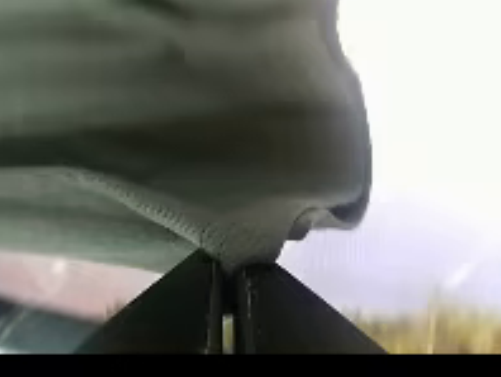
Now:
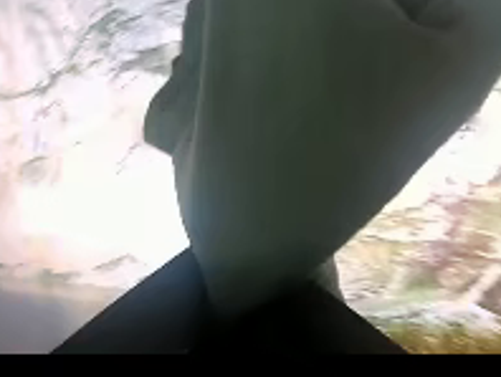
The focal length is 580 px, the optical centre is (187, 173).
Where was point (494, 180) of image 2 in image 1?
out of view
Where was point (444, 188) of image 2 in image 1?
out of view
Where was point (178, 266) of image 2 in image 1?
on the gripper
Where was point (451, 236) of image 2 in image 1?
out of view
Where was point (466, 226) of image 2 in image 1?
out of view
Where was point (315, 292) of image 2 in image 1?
on the gripper
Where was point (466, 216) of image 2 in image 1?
out of view
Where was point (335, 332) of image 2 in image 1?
on the gripper
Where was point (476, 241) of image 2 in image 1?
out of view
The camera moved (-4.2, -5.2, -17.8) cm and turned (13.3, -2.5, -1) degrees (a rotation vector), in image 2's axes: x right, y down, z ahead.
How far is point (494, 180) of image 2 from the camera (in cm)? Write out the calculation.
Same point in image 1: out of view, so can't triangulate
Estimated depth: about 35.2 cm
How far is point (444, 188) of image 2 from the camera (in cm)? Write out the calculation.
Same point in image 1: out of view, so can't triangulate
Estimated depth: about 36.6 cm
